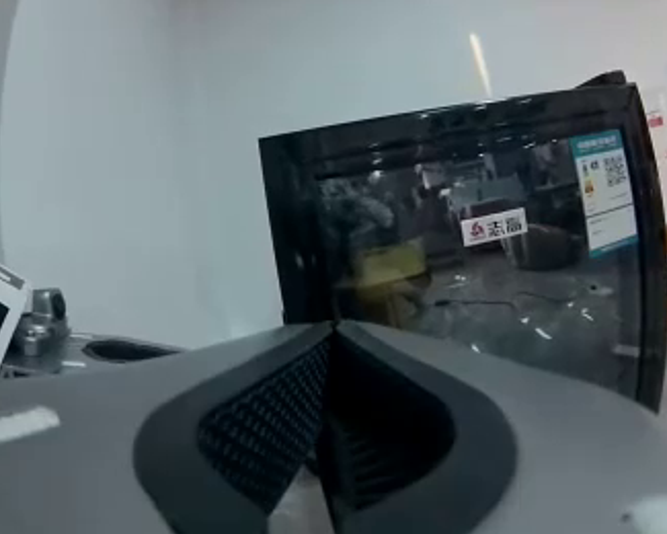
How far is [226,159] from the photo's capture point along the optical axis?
4.871ft

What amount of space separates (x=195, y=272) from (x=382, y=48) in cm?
153.9

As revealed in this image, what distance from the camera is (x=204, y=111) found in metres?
1.428

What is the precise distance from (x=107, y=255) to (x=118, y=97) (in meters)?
0.604

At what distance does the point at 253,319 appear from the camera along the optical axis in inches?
65.09

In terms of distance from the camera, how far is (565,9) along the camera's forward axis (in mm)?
1230

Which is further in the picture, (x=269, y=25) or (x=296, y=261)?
(x=269, y=25)

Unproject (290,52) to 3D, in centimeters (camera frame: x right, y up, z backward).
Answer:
(-23.7, 111.4, -135.7)

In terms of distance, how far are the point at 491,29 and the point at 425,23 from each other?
406 mm

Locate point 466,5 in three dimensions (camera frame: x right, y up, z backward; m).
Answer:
(0.796, 1.443, -1.265)

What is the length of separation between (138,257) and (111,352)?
108.6 centimetres

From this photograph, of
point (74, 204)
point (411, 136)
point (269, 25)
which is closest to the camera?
point (411, 136)

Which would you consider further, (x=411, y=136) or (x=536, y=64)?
(x=536, y=64)

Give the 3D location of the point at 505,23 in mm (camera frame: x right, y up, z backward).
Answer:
(1038, 1340, -1281)

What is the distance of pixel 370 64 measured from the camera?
1.366 meters

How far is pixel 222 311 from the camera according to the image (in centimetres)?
164.6

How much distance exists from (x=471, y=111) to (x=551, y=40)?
1.990 metres

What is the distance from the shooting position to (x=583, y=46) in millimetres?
1283

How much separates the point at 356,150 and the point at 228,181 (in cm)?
143.3

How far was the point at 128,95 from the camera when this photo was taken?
38.60 inches

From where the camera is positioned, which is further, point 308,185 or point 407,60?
point 407,60

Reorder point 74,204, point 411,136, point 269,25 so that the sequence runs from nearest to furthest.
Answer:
point 411,136
point 74,204
point 269,25

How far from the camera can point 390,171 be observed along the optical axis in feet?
0.775
